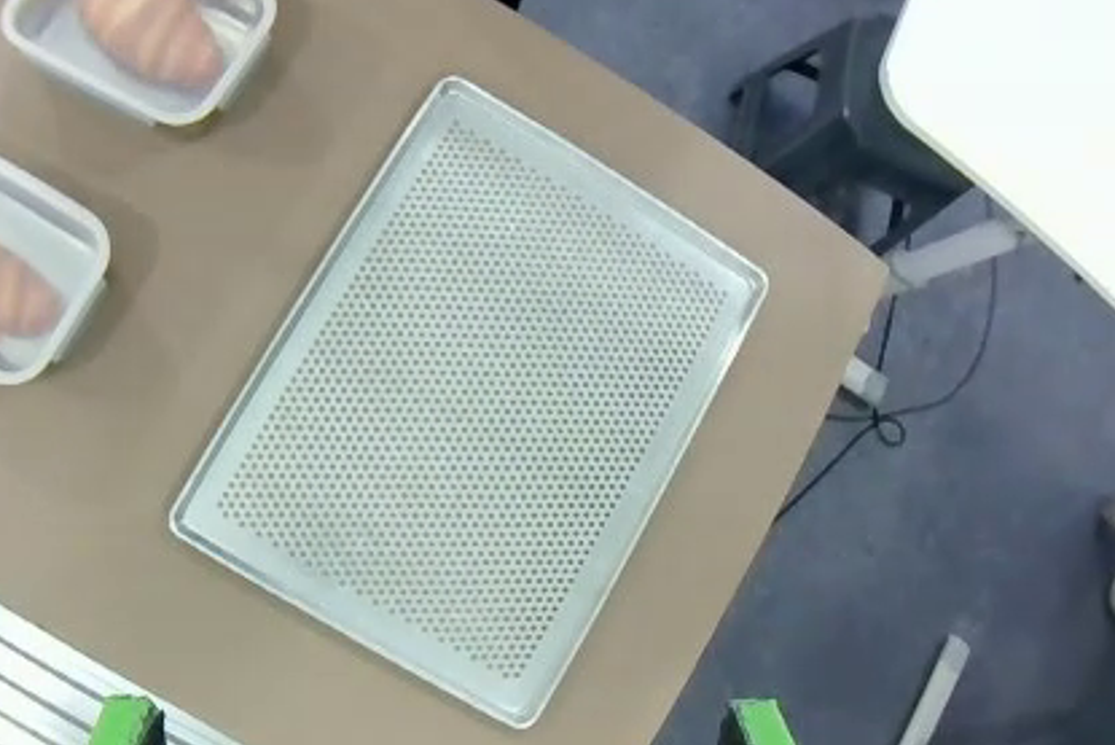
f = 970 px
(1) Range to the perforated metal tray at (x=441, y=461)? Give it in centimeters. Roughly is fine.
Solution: That's 71 centimeters.
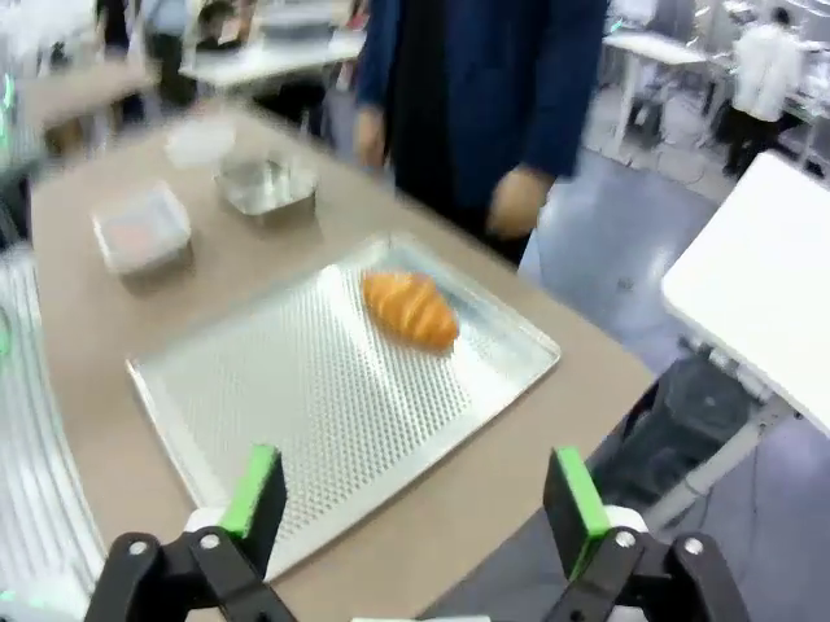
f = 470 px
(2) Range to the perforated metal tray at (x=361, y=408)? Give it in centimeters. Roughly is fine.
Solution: That's 47 centimeters.
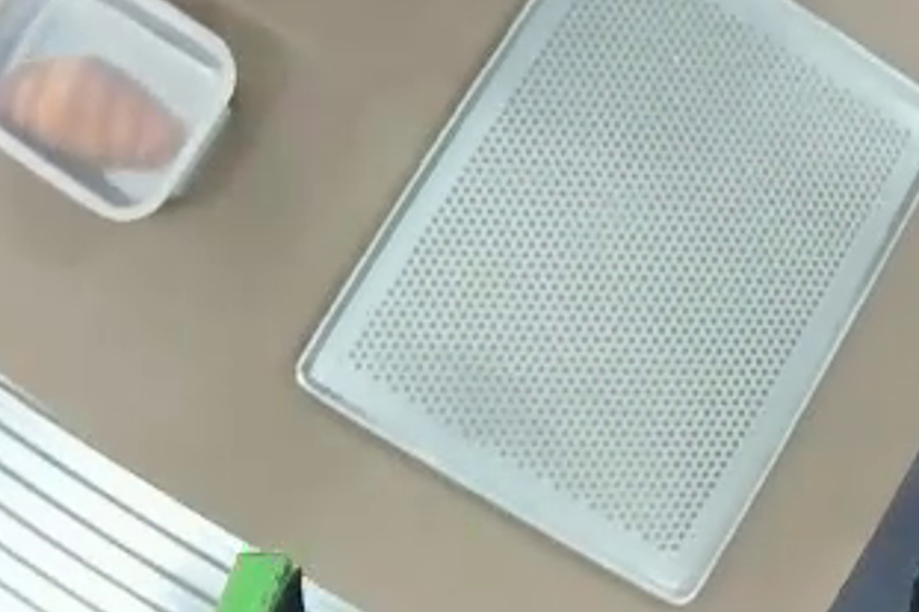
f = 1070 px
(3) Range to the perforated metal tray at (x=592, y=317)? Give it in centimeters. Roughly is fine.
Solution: That's 71 centimeters.
